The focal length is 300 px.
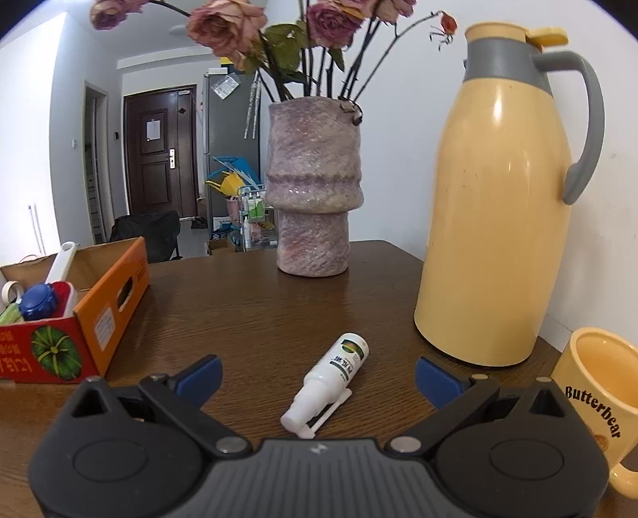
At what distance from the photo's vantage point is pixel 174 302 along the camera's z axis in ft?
1.121

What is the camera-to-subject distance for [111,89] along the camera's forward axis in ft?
8.529

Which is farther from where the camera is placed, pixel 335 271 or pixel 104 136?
pixel 104 136

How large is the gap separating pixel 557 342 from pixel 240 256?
504mm

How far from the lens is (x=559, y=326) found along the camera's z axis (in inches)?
11.57

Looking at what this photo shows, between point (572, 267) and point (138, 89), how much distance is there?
5.027 meters

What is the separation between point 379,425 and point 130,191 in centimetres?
483.5

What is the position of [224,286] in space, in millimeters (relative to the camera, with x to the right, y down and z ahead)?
(-130, -2, 387)

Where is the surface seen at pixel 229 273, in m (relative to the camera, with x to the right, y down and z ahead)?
(-0.135, -0.020, 0.425)

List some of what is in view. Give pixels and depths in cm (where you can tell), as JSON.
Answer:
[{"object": "small white spray bottle", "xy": [329, 381], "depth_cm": 19.6}, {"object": "yellow mug", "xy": [598, 403]}, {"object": "yellow thermos jug", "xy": [507, 199], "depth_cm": 18.2}]

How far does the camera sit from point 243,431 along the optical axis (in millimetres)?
181

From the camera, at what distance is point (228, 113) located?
237.7cm

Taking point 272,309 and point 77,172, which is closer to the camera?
point 272,309

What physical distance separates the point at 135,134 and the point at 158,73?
1004mm

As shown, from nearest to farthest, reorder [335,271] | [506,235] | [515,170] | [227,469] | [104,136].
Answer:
[227,469] → [515,170] → [506,235] → [335,271] → [104,136]

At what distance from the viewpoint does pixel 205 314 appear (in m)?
0.319

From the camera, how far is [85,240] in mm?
2424

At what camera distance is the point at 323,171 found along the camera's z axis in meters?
0.338
